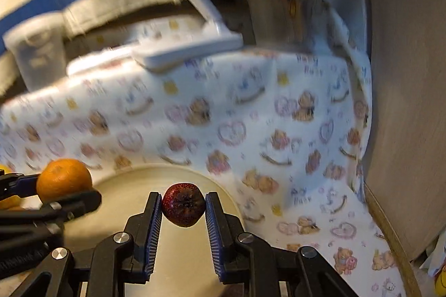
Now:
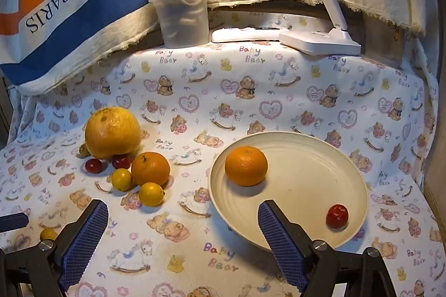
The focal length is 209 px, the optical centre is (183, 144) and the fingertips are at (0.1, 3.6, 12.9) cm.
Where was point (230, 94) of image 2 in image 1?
[85, 133]
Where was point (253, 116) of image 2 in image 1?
[115, 151]
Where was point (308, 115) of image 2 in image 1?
[176, 140]
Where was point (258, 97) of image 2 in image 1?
[112, 130]
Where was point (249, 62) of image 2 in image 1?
[92, 95]
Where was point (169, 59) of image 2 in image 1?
[27, 106]
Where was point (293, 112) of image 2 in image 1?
[157, 140]
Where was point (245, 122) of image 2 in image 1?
[109, 158]
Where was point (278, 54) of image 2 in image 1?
[120, 78]
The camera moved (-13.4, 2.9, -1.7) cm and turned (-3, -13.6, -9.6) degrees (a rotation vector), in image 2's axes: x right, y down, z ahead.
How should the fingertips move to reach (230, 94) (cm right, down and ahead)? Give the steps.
In image 1: (85, 133)
Lens distortion: too large to triangulate
Depth ≈ 30.6 cm
Right of the camera ≈ 7.1 cm
Down from the camera ≈ -7.5 cm
From the fingertips = (right, down, depth) - fingertips = (7.1, -7.5, 30.6) - (0.1, 3.6, 12.9) = (7.0, -11.1, 17.7) cm
Would closing now pinch that exact spot? no
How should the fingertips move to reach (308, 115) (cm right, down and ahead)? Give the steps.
In image 1: (176, 140)
Lens distortion: too large to triangulate
Depth ≈ 27.4 cm
Right of the camera ≈ 19.0 cm
Down from the camera ≈ -4.4 cm
From the fingertips = (right, down, depth) - fingertips = (19.0, -4.4, 27.4) - (0.1, 3.6, 12.9) = (18.9, -8.0, 14.5) cm
Would closing now pinch that exact spot? no
